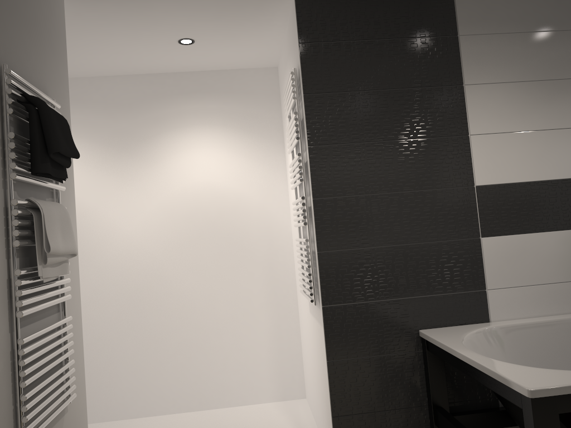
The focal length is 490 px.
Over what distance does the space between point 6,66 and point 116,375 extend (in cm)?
257

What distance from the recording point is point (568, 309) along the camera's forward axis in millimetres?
2672

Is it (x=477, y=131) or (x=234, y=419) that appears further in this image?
(x=234, y=419)

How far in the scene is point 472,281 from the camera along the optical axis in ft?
8.65

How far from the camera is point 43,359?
1.78m

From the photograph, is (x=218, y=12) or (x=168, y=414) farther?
(x=168, y=414)

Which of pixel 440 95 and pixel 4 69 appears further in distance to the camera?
pixel 440 95

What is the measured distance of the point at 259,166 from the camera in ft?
12.4

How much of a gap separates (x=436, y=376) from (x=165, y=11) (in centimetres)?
244

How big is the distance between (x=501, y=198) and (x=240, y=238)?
73.3 inches

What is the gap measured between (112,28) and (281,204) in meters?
1.67

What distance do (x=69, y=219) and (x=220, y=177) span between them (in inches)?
70.9

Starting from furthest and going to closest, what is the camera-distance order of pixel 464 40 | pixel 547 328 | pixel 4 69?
pixel 464 40 → pixel 547 328 → pixel 4 69

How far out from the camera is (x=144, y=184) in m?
3.70

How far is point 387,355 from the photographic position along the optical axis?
2.57m

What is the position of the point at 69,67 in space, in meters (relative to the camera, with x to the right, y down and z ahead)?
(-1.53, -0.92, 3.50)

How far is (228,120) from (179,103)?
0.39m

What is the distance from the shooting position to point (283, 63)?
11.3 ft

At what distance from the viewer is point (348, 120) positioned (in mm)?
2642

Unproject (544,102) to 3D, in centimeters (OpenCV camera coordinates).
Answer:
(144, -53, 275)

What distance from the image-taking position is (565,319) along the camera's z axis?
101 inches

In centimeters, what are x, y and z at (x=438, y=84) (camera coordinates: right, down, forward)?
(83, -62, 270)

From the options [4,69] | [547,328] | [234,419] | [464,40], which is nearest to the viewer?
[4,69]
